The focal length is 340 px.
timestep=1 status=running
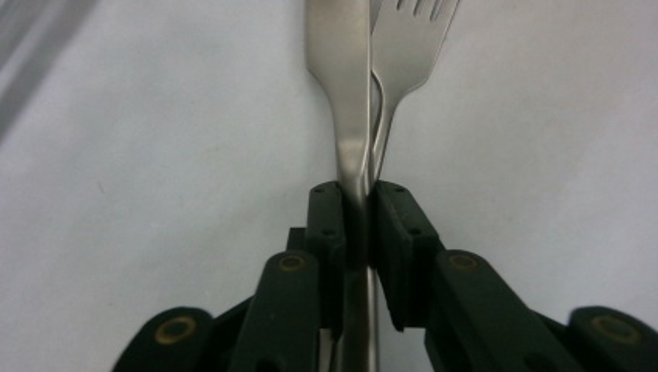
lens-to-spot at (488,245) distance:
11.7 cm
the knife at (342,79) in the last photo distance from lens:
9.3 cm
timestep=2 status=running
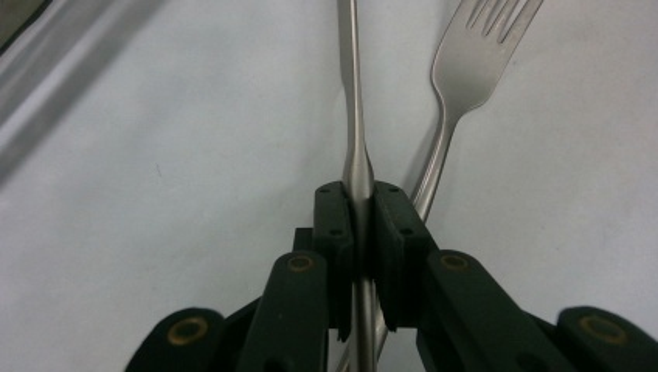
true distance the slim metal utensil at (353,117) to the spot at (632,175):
10.3 cm
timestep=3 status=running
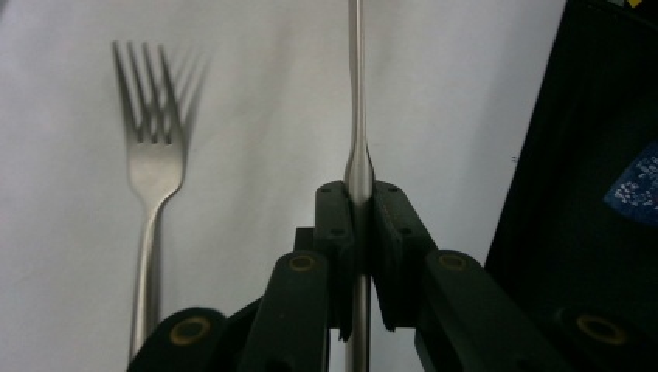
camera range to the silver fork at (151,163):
14.4 cm
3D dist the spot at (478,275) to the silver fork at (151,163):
13.5 cm
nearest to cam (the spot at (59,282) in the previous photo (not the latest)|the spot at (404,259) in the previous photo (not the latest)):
The spot at (404,259) in the previous photo (not the latest)
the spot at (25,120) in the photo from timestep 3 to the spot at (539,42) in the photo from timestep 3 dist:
23.9 cm
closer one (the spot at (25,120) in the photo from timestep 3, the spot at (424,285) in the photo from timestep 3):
The spot at (424,285) in the photo from timestep 3
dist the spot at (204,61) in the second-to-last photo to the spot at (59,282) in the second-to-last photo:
8.3 cm
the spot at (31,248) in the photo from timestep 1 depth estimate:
10.5 cm
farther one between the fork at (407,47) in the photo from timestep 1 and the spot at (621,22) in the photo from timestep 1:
The spot at (621,22) in the photo from timestep 1
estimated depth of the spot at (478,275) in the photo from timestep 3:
6.4 cm
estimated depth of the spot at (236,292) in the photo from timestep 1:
11.1 cm
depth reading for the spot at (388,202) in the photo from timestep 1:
8.5 cm
